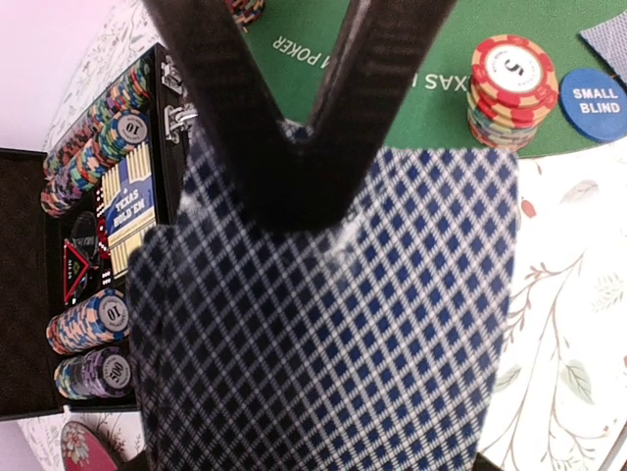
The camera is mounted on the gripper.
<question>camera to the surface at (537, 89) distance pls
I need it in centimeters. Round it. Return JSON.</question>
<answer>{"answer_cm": 11}</answer>
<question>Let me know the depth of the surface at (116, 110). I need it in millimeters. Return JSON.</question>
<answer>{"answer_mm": 249}</answer>
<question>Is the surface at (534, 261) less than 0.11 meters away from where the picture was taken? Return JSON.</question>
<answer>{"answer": false}</answer>
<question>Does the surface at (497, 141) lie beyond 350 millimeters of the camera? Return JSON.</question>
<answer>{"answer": false}</answer>
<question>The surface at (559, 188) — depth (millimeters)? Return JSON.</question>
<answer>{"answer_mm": 143}</answer>
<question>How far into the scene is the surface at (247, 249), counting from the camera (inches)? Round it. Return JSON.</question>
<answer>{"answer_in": 2}</answer>
